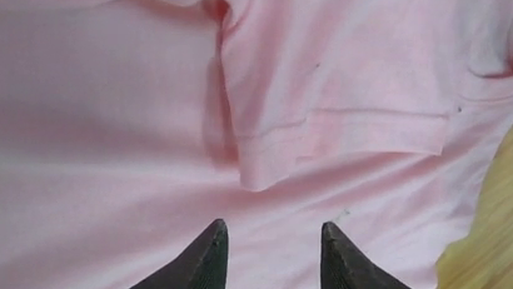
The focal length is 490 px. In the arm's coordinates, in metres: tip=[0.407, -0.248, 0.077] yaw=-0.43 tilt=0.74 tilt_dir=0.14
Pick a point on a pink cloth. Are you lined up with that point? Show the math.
Pink cloth: at (119, 54)
Going straight down, the gripper lands at: (180, 161)
Error right in the picture ~ -0.019 m
Error up in the picture ~ 0.045 m
Picture right, in the arm's axes = (cos(yaw), sin(yaw)) = (cos(-0.43), sin(-0.43)) = (0.909, -0.417)
Picture up, in the arm's axes = (-sin(yaw), cos(yaw)) = (0.417, 0.909)
Move = error right * picture right + error up * picture up = -0.019 * (0.909, -0.417) + 0.045 * (0.417, 0.909) = (0.001, 0.049) m
Goal = tip + move = (0.407, -0.248) + (0.001, 0.049) = (0.408, -0.199) m
Distance to move = sqrt(0.001**2 + 0.049**2) = 0.049 m
Lined up (within 0.02 m)? 0.049 >= 0.02, so no
